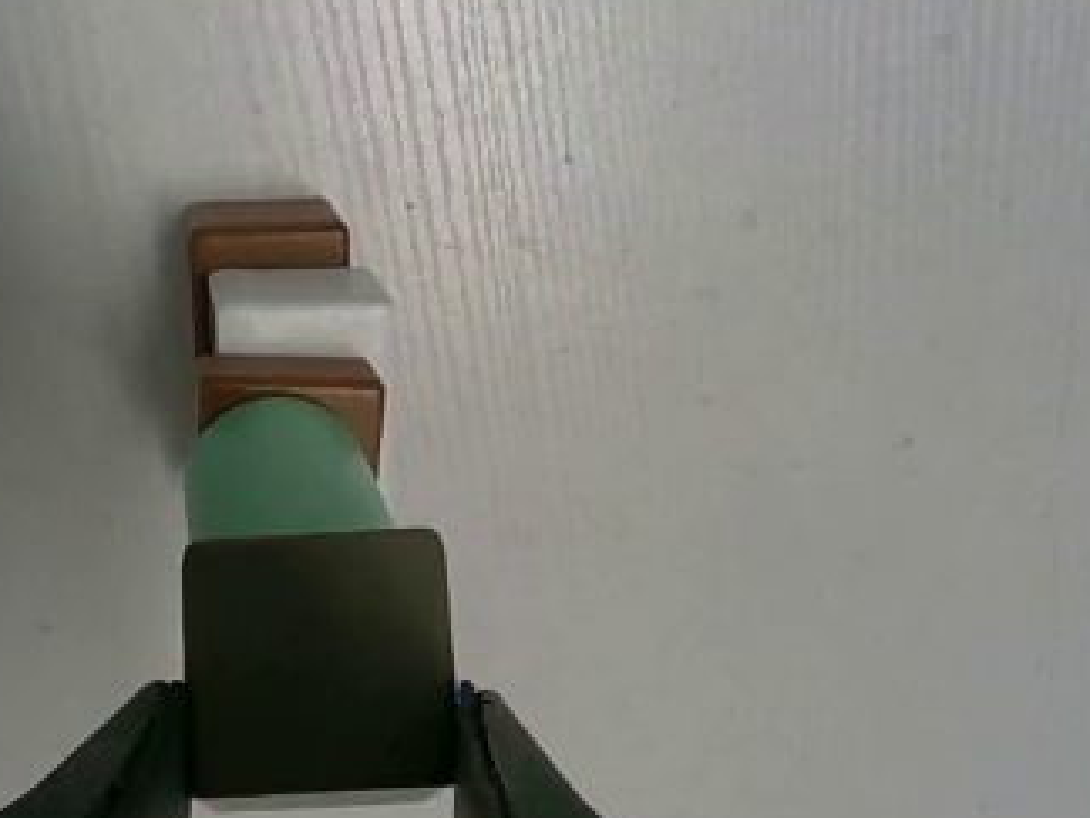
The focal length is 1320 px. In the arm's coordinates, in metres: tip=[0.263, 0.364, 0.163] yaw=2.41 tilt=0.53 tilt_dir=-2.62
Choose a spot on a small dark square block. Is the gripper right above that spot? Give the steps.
Small dark square block: at (317, 631)
Going straight down, the gripper lands at: (325, 712)
Gap right in the picture ≈ -0.001 m
Gap up in the picture ≈ 0.011 m
Picture right, in the arm's axes = (cos(yaw), sin(yaw)) = (cos(2.41), sin(2.41)) = (-0.744, 0.668)
Picture up, in the arm's axes = (-sin(yaw), cos(yaw)) = (-0.668, -0.744)
Move = gap right × picture right + gap up × picture up = -0.001 × (-0.744, 0.668) + 0.011 × (-0.668, -0.744) = (-0.007, -0.009) m
Goal = tip + move = (0.263, 0.364) + (-0.007, -0.009) = (0.256, 0.355) m
Length of the move = √((-0.007)² + (-0.009)²) = 0.011 m
Lined up (within 0.02 m)? 0.011 < 0.02, so yes
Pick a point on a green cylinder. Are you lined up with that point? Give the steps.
Green cylinder: at (280, 462)
Going straight down, the gripper lands at: (325, 712)
Gap right in the picture ≈ 0.001 m
Gap up in the picture ≈ 0.016 m
Picture right, in the arm's axes = (cos(yaw), sin(yaw)) = (cos(2.41), sin(2.41)) = (-0.744, 0.668)
Picture up, in the arm's axes = (-sin(yaw), cos(yaw)) = (-0.668, -0.744)
Move = gap right × picture right + gap up × picture up = 0.001 × (-0.744, 0.668) + 0.016 × (-0.668, -0.744) = (-0.011, -0.011) m
Goal = tip + move = (0.263, 0.364) + (-0.011, -0.011) = (0.252, 0.353) m
Length of the move = √((-0.011)² + (-0.011)²) = 0.016 m
Lined up (within 0.02 m)? 0.016 < 0.02, so yes
